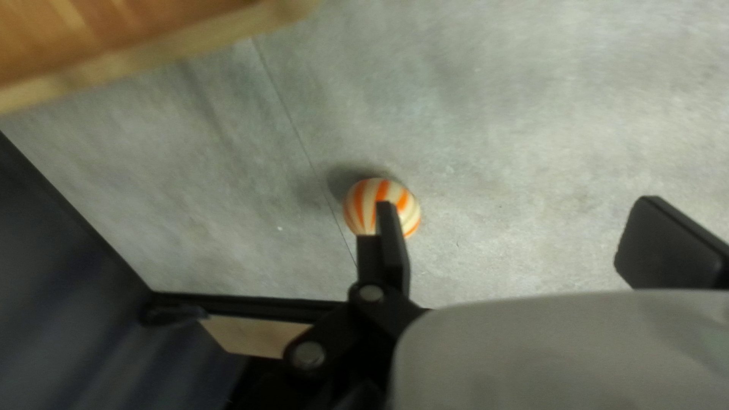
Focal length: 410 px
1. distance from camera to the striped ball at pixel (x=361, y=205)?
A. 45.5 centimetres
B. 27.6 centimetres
B
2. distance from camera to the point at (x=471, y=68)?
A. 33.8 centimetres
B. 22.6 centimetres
B
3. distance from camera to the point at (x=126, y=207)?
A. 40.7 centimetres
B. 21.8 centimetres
A
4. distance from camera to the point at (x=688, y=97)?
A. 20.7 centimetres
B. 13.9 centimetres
A
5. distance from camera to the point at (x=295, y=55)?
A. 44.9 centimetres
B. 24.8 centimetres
B
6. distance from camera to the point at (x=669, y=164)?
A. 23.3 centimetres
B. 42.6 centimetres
A
